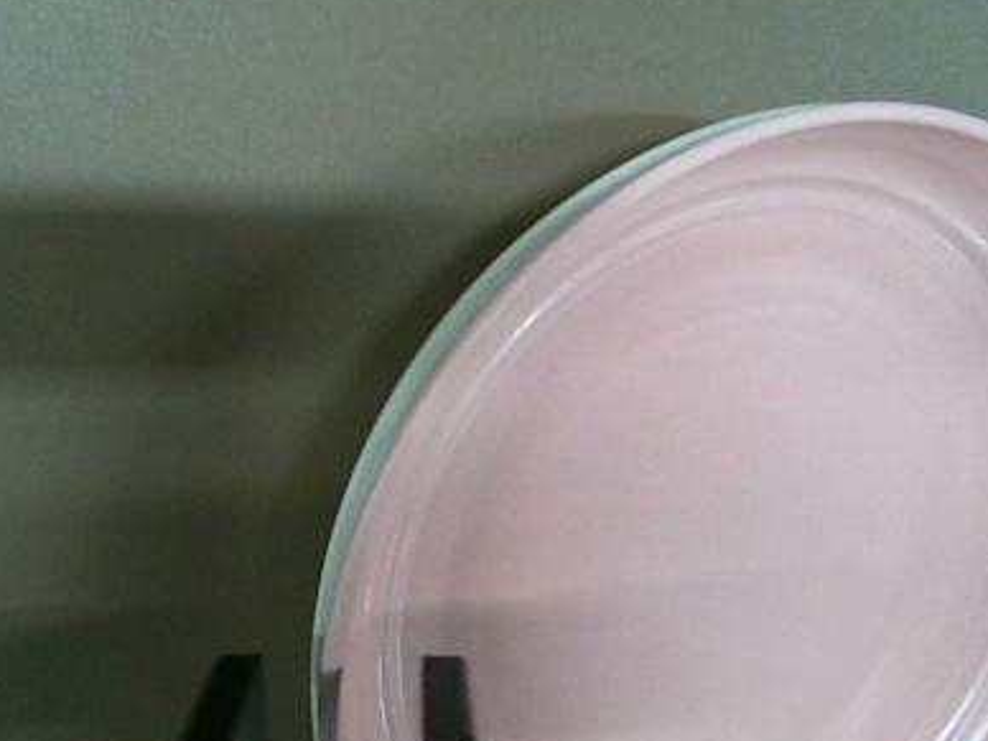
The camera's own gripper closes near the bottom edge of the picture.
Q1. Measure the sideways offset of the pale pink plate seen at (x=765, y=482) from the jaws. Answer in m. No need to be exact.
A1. right 0.08

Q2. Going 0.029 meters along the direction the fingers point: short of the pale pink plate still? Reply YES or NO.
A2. YES

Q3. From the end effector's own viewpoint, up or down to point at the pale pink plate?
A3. up

